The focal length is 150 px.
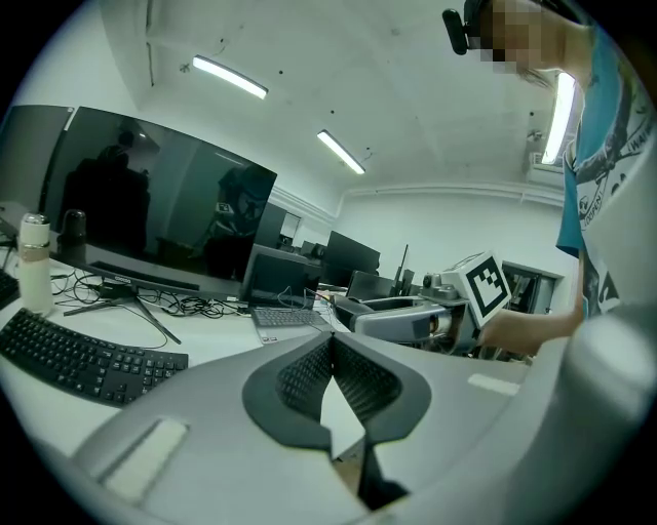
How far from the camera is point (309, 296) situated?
2.361 ft

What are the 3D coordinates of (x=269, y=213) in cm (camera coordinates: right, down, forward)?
(-30.5, -22.8, 72.5)

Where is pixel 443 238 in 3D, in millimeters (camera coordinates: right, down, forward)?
(1977, -368, 2346)

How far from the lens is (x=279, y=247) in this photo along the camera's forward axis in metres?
2.868

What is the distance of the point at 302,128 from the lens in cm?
240.4

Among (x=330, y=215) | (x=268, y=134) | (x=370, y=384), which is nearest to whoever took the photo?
(x=370, y=384)

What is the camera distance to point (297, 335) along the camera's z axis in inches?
18.66

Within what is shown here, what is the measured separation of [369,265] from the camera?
4.323 feet

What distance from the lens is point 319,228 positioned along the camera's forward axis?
3.959 meters

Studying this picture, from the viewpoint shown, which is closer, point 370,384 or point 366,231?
point 370,384

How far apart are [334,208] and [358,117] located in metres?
2.207

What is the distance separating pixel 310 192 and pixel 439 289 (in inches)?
143.12

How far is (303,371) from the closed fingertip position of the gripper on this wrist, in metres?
0.047

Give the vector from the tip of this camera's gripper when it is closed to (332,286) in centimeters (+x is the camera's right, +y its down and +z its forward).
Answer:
(0.3, 15.6, 106.6)

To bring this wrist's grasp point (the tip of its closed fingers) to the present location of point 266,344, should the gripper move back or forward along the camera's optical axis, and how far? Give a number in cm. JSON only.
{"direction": "forward", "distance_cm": 26.6}

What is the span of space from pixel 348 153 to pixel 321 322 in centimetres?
267.4

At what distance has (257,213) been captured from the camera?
0.358 m

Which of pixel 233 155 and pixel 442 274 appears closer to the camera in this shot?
pixel 442 274

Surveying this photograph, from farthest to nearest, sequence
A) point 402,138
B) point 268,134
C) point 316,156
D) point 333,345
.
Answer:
point 316,156, point 268,134, point 402,138, point 333,345

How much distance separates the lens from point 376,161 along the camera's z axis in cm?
285.1

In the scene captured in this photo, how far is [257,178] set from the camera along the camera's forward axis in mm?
334

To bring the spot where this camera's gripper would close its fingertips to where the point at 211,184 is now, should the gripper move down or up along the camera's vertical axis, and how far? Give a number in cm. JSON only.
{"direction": "up", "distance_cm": 22.1}

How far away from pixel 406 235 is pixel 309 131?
2753 mm

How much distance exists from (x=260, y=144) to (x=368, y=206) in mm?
2663

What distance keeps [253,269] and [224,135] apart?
119.86 inches

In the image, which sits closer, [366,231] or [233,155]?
[233,155]

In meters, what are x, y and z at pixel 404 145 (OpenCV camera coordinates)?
(1.301, -2.012, 2.201)
